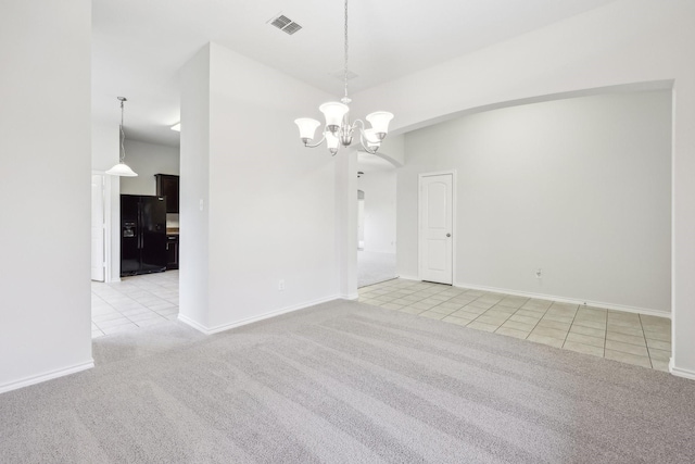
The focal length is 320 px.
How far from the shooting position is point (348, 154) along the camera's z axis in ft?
15.8

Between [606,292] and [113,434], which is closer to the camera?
[113,434]

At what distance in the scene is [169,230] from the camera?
7.93 metres

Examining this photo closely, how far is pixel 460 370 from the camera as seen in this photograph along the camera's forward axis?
2596 millimetres

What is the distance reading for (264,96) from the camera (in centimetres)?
381

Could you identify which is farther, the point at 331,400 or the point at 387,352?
the point at 387,352

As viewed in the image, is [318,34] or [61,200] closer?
[61,200]

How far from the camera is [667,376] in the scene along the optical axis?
2.50 meters

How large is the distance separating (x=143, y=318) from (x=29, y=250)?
188 cm

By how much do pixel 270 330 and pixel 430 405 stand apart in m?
1.94

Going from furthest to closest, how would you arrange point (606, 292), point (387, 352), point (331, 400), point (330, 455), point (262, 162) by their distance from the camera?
point (606, 292) → point (262, 162) → point (387, 352) → point (331, 400) → point (330, 455)

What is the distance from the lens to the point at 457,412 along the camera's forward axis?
2.02 m

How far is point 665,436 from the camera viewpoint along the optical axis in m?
1.80

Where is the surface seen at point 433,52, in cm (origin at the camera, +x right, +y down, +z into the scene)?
(95, -197, 350)

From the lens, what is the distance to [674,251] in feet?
8.38

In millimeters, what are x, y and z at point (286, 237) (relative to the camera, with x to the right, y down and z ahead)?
(-796, 70, 4133)

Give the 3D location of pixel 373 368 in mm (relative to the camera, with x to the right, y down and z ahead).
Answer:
(208, 1114, 2592)

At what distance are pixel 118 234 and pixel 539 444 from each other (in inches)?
288

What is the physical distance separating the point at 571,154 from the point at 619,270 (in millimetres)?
1752

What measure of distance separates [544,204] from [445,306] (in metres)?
2.29

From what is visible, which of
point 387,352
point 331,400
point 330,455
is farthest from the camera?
point 387,352

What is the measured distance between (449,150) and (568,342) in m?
3.88

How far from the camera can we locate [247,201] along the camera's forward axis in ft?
12.0
